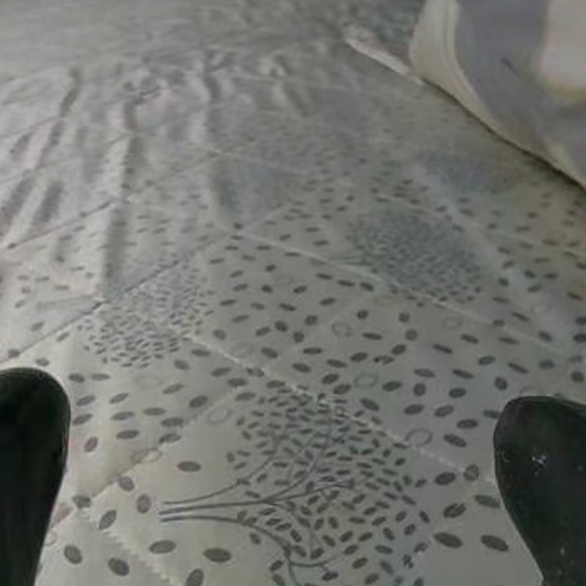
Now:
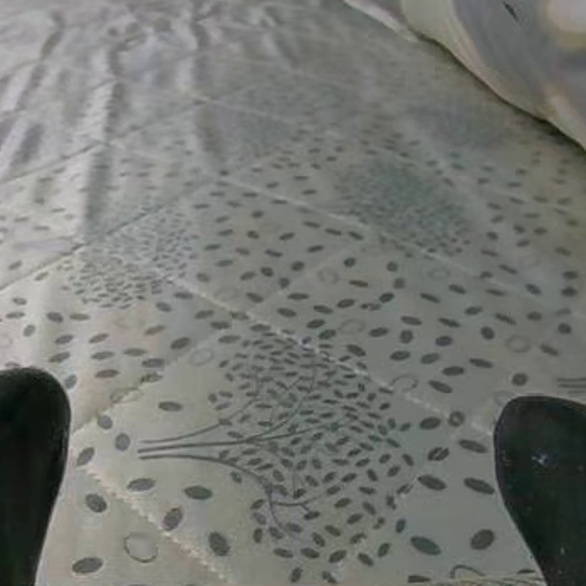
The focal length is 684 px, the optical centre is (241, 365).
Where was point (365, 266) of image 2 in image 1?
[377, 317]
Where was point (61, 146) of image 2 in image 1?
[80, 204]
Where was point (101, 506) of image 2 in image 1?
[124, 570]
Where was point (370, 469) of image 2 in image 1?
[386, 527]
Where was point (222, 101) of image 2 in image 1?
[235, 153]
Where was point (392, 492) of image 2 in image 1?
[408, 551]
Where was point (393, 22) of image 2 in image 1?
[400, 66]
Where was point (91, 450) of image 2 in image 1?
[113, 513]
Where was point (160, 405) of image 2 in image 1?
[179, 465]
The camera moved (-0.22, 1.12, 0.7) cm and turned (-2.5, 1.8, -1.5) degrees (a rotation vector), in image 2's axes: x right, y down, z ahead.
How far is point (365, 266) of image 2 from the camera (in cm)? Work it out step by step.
In image 1: (377, 317)
Lens distortion: small
With the camera's turn undone = (377, 317) rotated by (2.5, -1.8, 1.5) degrees = (357, 291)
Disparity in y = 291 − 266 = 25 px
Pixels from centre = 291 − 365 = -74 px
Depth = (focal length × move down − pixels from centre × move ahead) / disparity = (684 × 1.12 − (-74) × 0.7) / 25 = (766.08 − (-51.8)) / 25 = 817.88 / 25 = 32.7 cm
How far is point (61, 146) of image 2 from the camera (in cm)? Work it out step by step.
In image 1: (80, 204)
Lens distortion: small
With the camera's turn undone = (80, 204) rotated by (2.5, -1.8, 1.5) degrees = (60, 166)
Disparity in y = 166 − 146 = 20 px
Pixels from centre = 166 − 365 = -199 px
Depth = (focal length × move down − pixels from centre × move ahead) / disparity = (684 × 1.12 − (-199) × 0.7) / 20 = (766.08 − (-139.3)) / 20 = 905.38 / 20 = 45.3 cm
